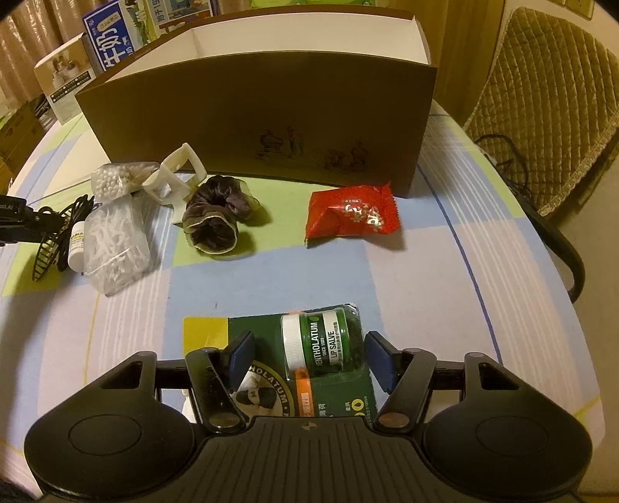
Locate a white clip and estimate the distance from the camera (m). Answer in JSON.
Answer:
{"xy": [174, 178], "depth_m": 0.180}

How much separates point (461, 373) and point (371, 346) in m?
0.047

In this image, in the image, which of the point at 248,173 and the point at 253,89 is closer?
the point at 253,89

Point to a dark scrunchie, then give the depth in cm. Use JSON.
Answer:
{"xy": [217, 220], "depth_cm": 18.9}

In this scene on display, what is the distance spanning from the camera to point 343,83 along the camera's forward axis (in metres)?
0.154

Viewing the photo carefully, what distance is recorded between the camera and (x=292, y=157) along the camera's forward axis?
8.76 inches

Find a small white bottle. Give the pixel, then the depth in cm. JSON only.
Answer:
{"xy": [77, 243], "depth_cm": 20.1}

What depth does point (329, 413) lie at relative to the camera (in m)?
0.146

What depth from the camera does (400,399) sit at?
0.065m

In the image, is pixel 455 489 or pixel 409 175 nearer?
pixel 455 489

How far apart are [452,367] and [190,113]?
0.807ft

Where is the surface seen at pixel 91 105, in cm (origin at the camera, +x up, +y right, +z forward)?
(16.9, -22.5, 19.8)

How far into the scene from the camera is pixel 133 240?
0.195m

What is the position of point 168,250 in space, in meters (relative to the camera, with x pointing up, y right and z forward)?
(0.015, -0.117, 0.219)

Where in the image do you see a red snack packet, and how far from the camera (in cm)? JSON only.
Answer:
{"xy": [352, 216], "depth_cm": 19.1}

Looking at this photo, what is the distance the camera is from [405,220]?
21.7cm

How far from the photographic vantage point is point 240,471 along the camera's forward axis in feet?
0.137

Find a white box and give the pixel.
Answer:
(65,85)

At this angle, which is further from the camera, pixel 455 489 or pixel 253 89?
pixel 253 89

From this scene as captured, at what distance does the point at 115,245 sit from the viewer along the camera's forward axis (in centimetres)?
19.4

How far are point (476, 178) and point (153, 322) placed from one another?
308mm

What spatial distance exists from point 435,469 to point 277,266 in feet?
0.569

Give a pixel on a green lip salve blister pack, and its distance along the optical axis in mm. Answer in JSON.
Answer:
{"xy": [320, 348], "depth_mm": 139}
